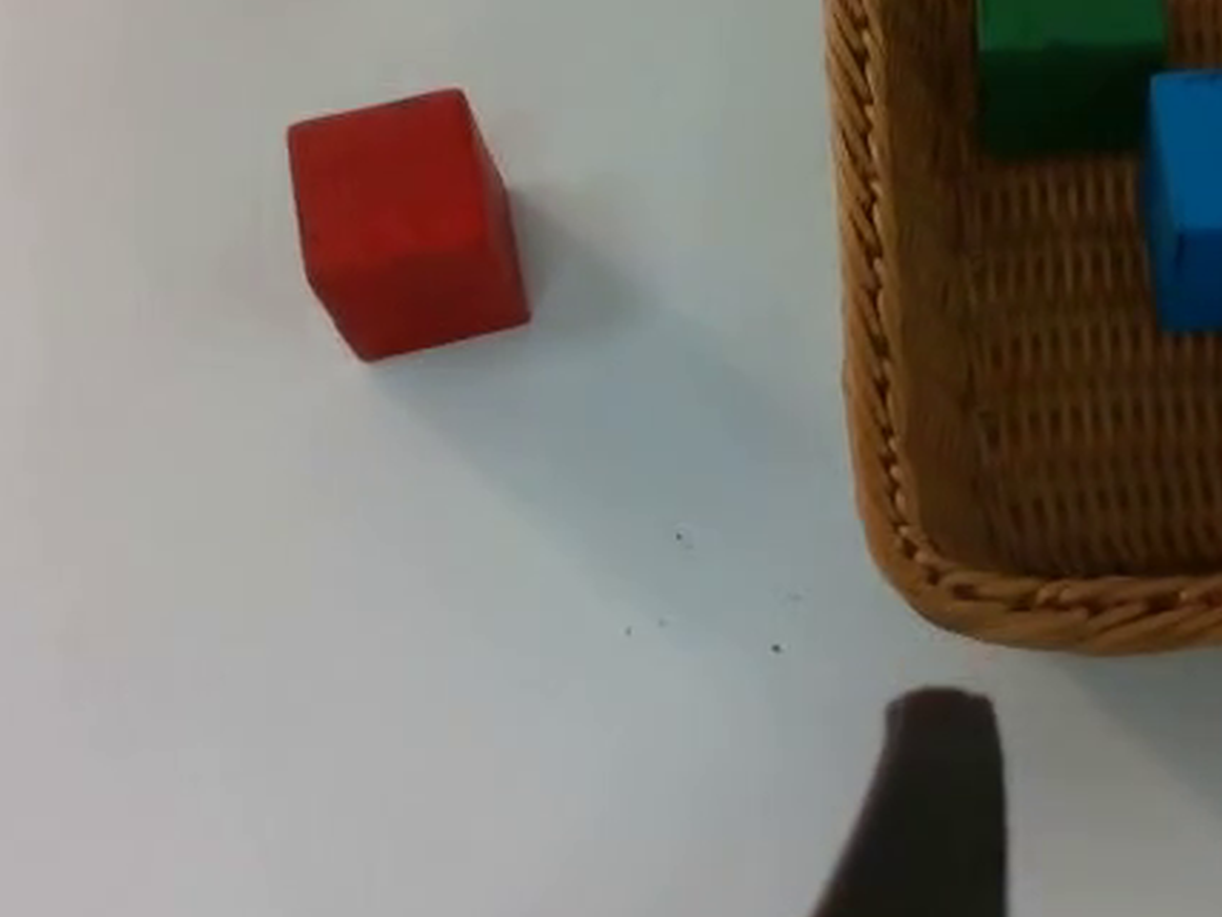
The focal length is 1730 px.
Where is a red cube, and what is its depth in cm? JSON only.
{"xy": [398, 192], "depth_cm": 45.4}
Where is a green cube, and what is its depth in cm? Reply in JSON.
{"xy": [1072, 27], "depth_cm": 45.3}
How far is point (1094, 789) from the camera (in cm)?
42.3
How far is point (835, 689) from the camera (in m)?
0.438
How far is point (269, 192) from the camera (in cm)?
51.7
